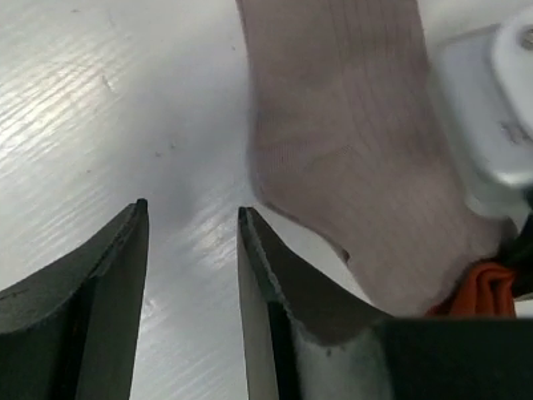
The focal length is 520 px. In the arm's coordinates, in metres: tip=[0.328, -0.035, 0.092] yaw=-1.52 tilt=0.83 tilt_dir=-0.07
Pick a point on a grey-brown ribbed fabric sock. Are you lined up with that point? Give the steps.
Grey-brown ribbed fabric sock: pixel (351, 161)
Where the gripper would land if lowered vertically: (175, 183)
Error right in the image: about 0.081 m
Error up in the image: about 0.010 m
Image right, in the arm's axes = (cos(yaw), sin(yaw)) = (cos(-1.52), sin(-1.52)) = (0.051, -0.999)
Image up, in the arm's axes = (-sin(yaw), cos(yaw)) = (0.999, 0.051)
Move = error right * image right + error up * image up = 0.081 * (0.051, -0.999) + 0.010 * (0.999, 0.051) = (0.014, -0.080) m
Target = tip + move = (0.328, -0.035) + (0.014, -0.080) = (0.342, -0.115) m
Distance to move = sqrt(0.014^2 + (-0.080)^2) = 0.081 m
Lined up (within 0.02 m)? 0.081 >= 0.02, so no
